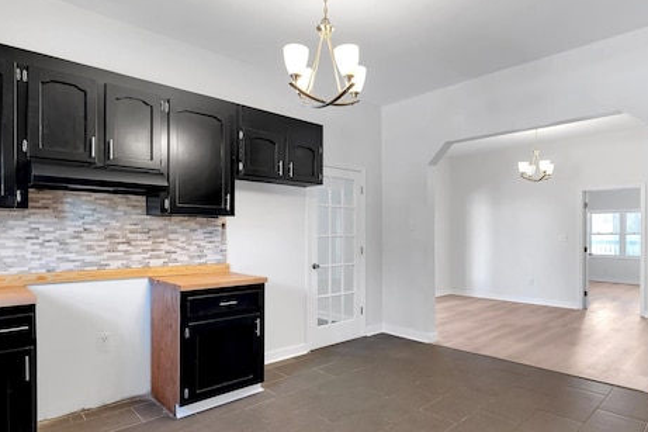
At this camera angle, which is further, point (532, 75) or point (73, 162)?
point (532, 75)

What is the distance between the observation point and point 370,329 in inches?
200

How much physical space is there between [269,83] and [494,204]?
5.46 metres

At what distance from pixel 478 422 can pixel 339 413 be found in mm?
967

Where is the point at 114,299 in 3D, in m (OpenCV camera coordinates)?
(-1.60, 0.64, 3.19)

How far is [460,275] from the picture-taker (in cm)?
835

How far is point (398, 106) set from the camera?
518cm

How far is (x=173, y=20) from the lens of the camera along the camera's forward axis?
329 centimetres

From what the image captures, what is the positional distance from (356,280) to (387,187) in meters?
1.26

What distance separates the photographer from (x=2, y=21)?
2852mm

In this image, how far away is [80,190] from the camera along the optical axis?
308 centimetres

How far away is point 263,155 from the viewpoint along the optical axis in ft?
12.4

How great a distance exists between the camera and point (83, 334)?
305 cm

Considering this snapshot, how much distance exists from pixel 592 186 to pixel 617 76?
152 inches

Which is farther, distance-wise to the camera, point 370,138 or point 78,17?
point 370,138

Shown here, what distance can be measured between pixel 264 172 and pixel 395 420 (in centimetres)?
232

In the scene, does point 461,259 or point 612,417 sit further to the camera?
point 461,259

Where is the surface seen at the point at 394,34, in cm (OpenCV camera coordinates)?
(59, -148, 341)

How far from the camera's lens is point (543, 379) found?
3.45 metres

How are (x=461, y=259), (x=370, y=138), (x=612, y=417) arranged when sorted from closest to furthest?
(x=612, y=417) < (x=370, y=138) < (x=461, y=259)

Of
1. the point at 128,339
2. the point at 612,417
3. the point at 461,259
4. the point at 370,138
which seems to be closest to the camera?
the point at 612,417

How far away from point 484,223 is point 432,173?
371 centimetres

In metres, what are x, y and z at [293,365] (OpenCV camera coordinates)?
(-0.29, 1.47, 3.96)
